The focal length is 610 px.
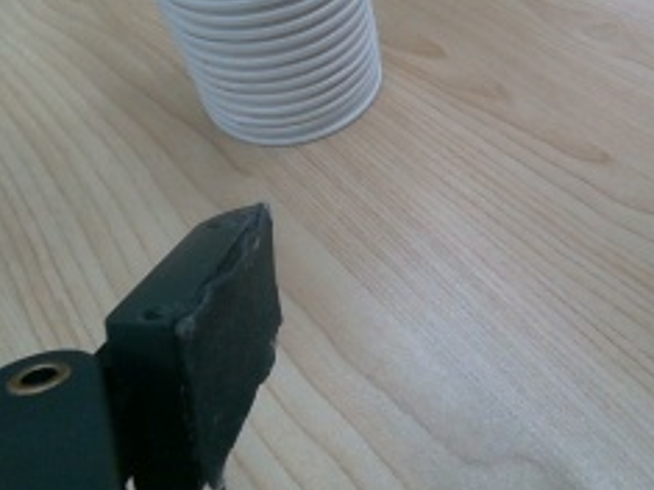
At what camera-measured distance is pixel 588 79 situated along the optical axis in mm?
221

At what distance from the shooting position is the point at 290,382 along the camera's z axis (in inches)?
6.84

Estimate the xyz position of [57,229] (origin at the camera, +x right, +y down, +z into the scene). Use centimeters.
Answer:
(-9.1, -0.6, 22.4)

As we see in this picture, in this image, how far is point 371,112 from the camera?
0.231 metres

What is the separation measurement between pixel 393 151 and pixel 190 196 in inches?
2.88

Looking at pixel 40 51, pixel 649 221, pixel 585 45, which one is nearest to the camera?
pixel 649 221

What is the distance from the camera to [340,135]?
226mm

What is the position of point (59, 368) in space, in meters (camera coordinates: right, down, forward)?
(-0.029, 0.014, 0.074)

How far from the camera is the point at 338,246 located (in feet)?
0.648

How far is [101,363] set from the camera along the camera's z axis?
75 mm

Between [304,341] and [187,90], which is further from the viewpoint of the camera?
[187,90]

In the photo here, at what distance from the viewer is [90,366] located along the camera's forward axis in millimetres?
73

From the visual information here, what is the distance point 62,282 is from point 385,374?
110 millimetres

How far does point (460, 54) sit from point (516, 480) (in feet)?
0.547

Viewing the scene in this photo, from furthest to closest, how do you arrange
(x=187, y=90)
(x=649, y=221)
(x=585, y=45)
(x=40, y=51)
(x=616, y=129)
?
(x=40, y=51)
(x=187, y=90)
(x=585, y=45)
(x=616, y=129)
(x=649, y=221)

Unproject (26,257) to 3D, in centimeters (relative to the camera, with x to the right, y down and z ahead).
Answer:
(-9.8, 0.4, 21.9)

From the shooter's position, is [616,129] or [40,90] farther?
[40,90]

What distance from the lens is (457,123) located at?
21.9 cm

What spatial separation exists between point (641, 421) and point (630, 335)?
0.024m

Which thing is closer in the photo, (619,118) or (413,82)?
(619,118)

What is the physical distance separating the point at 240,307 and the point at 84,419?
0.025 meters

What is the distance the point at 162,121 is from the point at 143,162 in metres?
0.022

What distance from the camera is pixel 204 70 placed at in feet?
0.697
